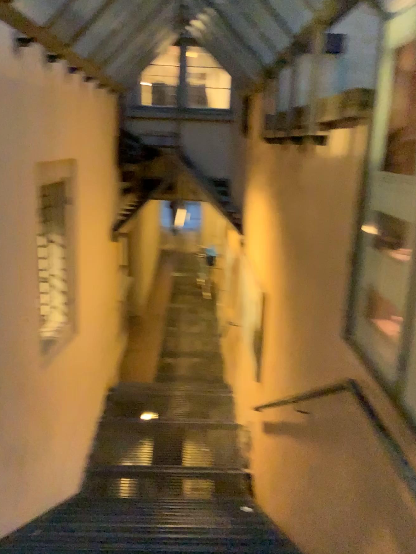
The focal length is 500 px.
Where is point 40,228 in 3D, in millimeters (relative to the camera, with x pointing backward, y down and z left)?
(-4636, -448, 1545)

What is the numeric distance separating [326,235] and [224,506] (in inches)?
103

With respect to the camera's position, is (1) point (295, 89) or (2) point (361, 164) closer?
(2) point (361, 164)

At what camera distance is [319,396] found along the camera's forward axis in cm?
245

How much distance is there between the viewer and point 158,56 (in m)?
4.21

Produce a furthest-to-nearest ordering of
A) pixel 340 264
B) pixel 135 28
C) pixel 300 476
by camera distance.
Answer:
pixel 135 28, pixel 300 476, pixel 340 264

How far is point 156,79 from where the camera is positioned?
429 cm

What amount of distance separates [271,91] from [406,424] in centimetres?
378

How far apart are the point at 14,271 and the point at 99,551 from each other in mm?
1753

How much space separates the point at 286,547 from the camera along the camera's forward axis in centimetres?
270

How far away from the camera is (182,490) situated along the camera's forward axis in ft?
14.9

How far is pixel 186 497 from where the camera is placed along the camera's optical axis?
4328 millimetres

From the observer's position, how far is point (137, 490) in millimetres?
4445

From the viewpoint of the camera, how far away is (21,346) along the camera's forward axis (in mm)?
3580

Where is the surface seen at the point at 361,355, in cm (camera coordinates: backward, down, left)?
(-193, 30, -59)

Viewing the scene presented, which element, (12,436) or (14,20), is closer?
(14,20)

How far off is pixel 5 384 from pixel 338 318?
2213 mm

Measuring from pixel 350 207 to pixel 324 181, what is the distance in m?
0.34

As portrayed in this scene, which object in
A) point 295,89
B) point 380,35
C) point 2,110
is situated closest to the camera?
point 380,35

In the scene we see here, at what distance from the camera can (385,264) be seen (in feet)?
5.67

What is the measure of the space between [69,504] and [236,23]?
381 centimetres

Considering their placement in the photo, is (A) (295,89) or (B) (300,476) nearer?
(B) (300,476)

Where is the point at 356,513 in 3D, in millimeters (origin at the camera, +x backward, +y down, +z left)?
(-1908, 898, -564)
